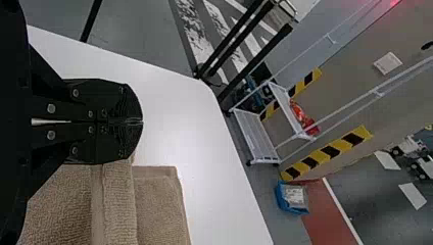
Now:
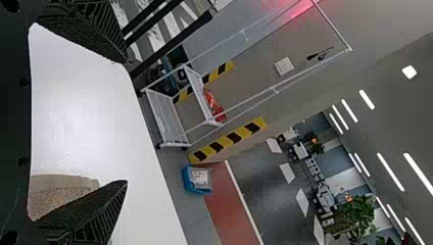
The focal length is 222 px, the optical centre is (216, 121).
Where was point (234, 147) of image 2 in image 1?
[332, 162]
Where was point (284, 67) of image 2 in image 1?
[388, 65]
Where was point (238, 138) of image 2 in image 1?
[336, 152]
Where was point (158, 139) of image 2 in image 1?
[248, 155]
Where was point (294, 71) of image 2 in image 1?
[403, 67]
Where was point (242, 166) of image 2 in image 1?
[346, 186]
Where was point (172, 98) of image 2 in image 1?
[259, 115]
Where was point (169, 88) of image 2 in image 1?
[255, 105]
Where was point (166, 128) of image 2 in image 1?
[256, 144]
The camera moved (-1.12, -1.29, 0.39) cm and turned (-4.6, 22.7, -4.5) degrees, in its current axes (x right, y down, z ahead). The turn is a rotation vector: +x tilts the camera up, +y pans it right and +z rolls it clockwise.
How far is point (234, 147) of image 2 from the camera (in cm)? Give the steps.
Same point in image 1: (332, 162)
Lens distortion: small
Corrected for the turn = (332, 162) rotated by (4.6, -22.7, 4.5) degrees = (232, 145)
Disparity in x = 232 - 234 = -2 px, too small to triangulate
Depth ≈ 223.8 cm
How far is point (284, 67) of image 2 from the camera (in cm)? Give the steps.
Same point in image 1: (388, 65)
Lens distortion: small
Corrected for the turn = (388, 65) rotated by (4.6, -22.7, 4.5) degrees = (281, 66)
Disparity in x = 281 - 284 = -3 px, too small to triangulate
Depth ≈ 184.6 cm
